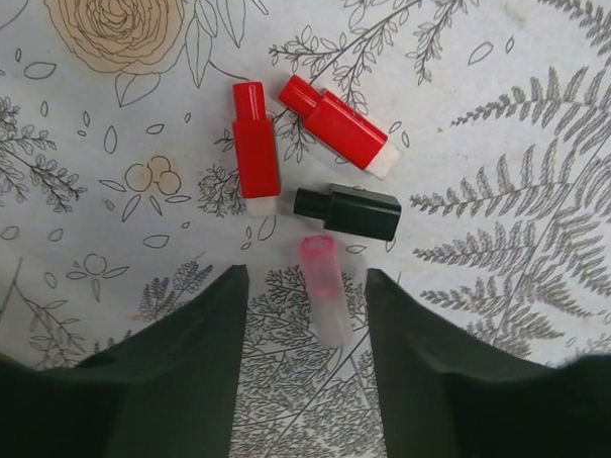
Looking at the picture, what's the actual width of the pink highlighter near (320, 263)?
0.013 m.

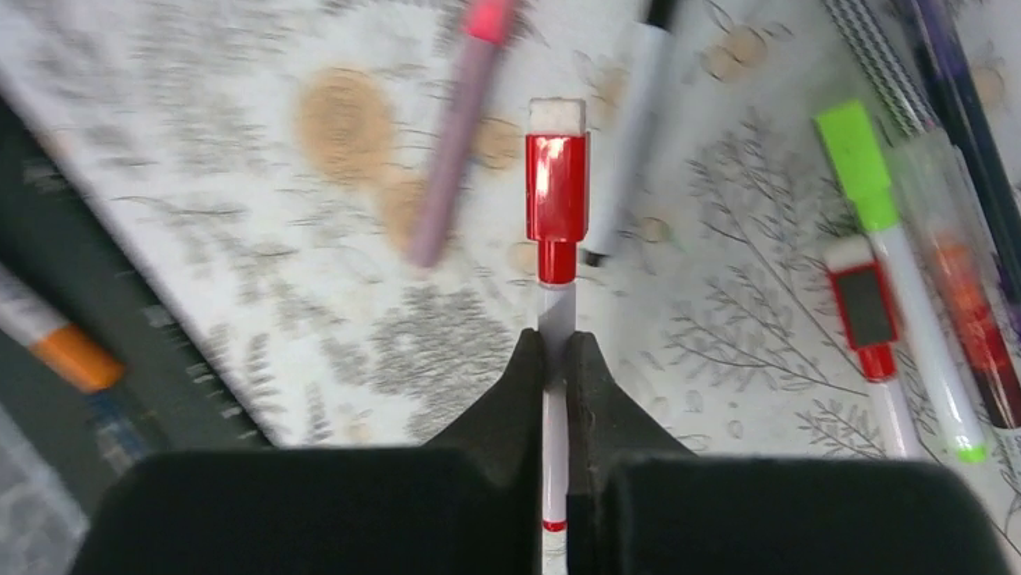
Looking at the picture, what's the actual width of the red cap near (555, 151)?
0.013 m.

